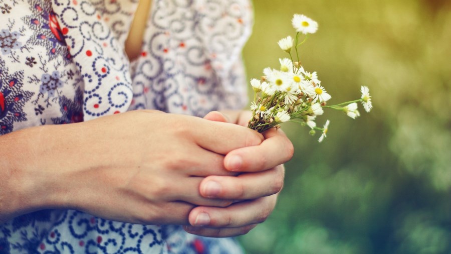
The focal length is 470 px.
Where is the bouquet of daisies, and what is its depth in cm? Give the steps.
Pixel: (295, 89)
Opposite edges: (294, 15), (319, 141)
Span in the image = √((319 - 294)² + (141 - 15)²) = 128 px
True span ≈ 8.5 cm
Depth = focal length · true span / span in the image = 470 · 8.5 / 128 = 31.2 cm
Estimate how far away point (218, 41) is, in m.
0.424
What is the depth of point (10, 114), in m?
0.334
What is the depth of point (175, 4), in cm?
41.8
